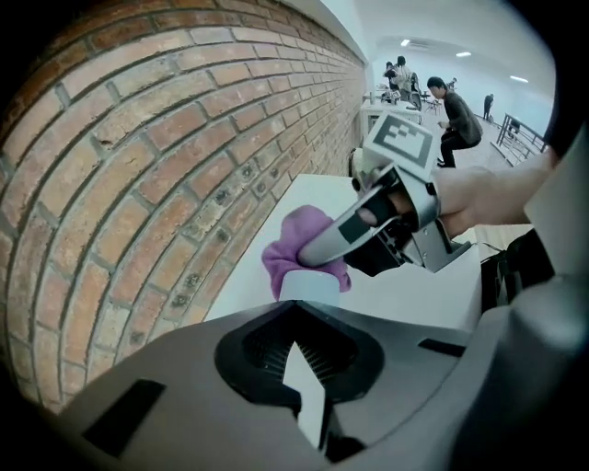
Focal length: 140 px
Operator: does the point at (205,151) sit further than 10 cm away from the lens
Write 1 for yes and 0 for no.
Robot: 1
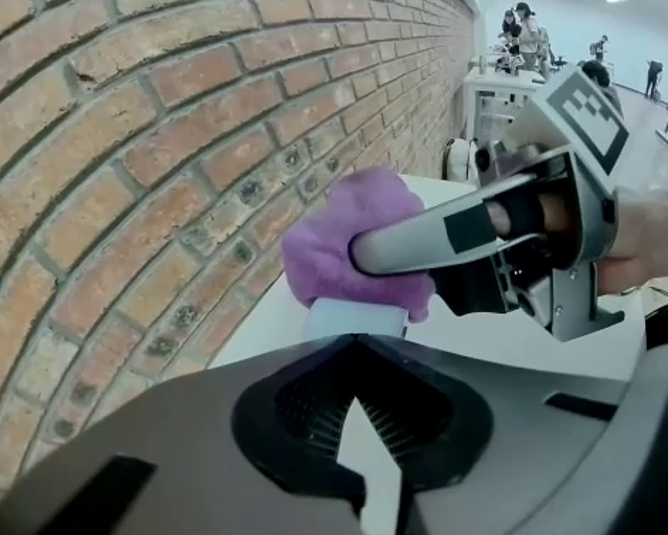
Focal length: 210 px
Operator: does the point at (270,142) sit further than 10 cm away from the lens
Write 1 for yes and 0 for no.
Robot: 1
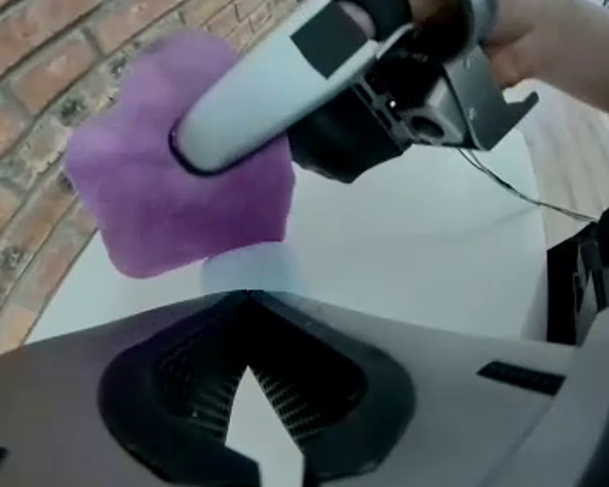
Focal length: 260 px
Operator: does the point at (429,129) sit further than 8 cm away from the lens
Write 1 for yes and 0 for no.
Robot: 1
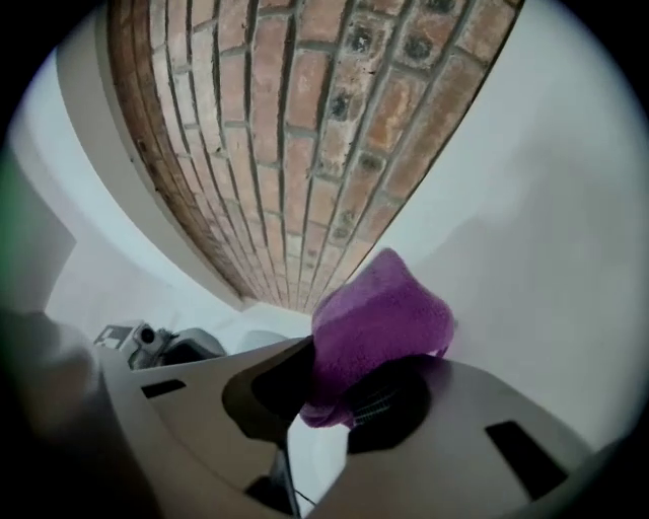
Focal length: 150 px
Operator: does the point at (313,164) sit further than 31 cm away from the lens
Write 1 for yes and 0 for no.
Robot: 0
